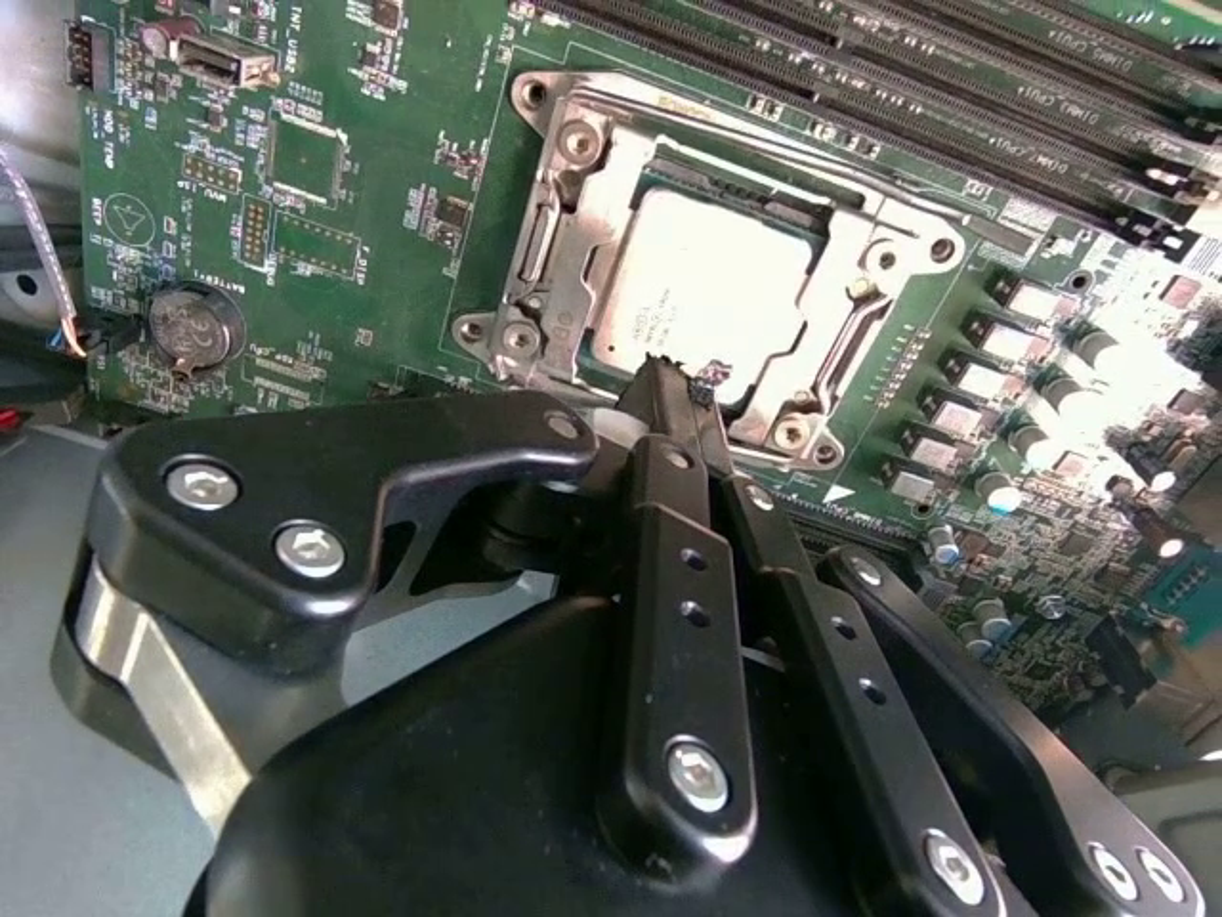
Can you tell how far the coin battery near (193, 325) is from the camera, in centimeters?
18 centimeters
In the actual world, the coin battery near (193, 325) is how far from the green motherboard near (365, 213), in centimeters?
5 centimeters
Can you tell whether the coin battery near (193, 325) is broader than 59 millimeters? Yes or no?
No
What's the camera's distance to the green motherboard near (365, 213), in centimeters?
17 centimeters
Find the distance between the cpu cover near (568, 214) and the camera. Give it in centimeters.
16 centimeters
